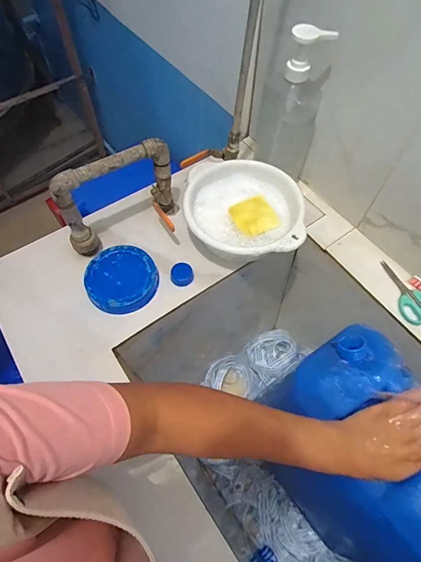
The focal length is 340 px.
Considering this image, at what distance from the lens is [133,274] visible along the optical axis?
1.893 feet

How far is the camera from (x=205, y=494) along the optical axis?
756 mm

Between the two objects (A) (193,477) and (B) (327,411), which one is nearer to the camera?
(B) (327,411)

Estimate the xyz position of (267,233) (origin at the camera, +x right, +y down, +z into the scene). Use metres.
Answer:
(0.100, -0.084, 0.600)

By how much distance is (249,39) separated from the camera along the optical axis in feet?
1.623

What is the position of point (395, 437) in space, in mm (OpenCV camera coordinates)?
(204, 172, 376)

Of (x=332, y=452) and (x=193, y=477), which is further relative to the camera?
(x=193, y=477)

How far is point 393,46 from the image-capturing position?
464 mm

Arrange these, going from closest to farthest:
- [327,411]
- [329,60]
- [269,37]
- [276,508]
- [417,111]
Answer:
1. [327,411]
2. [417,111]
3. [329,60]
4. [269,37]
5. [276,508]

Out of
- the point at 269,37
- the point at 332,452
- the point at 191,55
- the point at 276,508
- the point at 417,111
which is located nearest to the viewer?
the point at 332,452

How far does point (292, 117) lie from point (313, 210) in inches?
7.24

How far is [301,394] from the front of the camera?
1.450 ft

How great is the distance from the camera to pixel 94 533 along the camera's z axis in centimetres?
24.8

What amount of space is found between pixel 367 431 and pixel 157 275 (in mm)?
385

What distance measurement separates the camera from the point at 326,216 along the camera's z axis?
26.45 inches

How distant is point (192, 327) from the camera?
66.5 cm

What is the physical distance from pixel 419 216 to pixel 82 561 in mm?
593

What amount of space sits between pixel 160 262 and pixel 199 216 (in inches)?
4.27

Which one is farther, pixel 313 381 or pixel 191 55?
pixel 191 55

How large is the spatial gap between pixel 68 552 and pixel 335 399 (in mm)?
321

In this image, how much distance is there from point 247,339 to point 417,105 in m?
0.638

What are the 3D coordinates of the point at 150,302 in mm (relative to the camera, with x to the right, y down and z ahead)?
(-102, 37, 580)

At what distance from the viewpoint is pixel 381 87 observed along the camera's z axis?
1.632 feet
